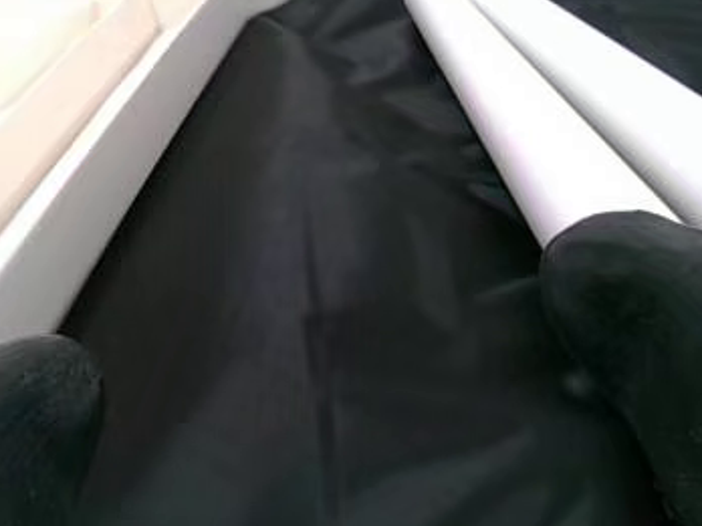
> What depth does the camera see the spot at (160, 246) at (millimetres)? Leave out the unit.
242
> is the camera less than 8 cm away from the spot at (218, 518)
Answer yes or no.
no
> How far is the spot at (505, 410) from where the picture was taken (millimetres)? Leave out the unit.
180
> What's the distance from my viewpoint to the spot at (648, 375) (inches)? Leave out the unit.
3.3
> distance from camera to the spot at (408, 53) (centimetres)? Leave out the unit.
33.9
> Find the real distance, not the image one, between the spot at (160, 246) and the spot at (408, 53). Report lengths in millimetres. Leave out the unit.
149
